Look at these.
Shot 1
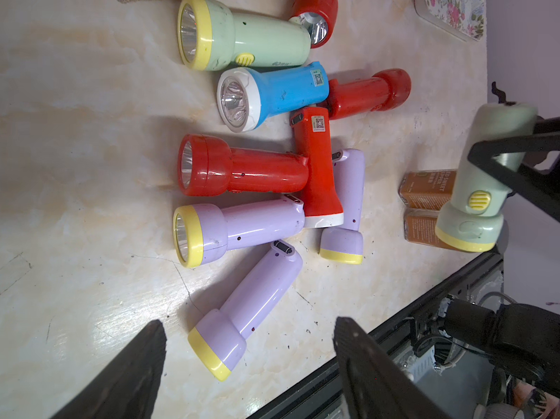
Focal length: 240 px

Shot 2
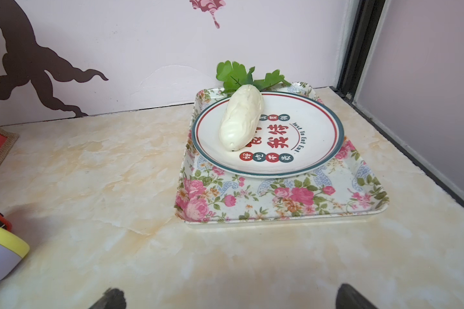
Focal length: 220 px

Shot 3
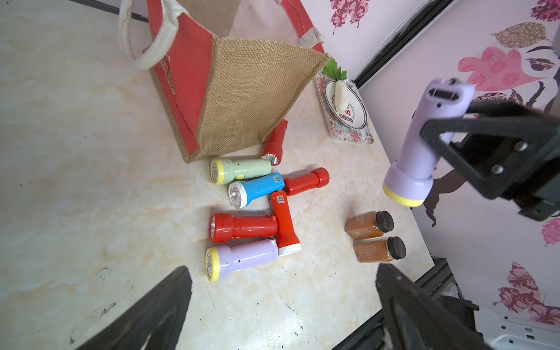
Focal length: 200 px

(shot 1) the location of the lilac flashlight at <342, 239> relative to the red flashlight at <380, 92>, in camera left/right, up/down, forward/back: 2.1 inches to the left, 6.2 inches down and 0.8 inches back
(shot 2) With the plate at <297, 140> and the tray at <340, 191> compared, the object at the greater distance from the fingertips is the plate.
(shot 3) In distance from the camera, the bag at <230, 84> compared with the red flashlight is closer.
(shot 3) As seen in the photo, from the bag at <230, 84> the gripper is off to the right.
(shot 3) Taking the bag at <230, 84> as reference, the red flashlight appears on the right side in the photo.
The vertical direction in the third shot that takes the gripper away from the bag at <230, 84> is down.
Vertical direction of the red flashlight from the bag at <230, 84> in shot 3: down
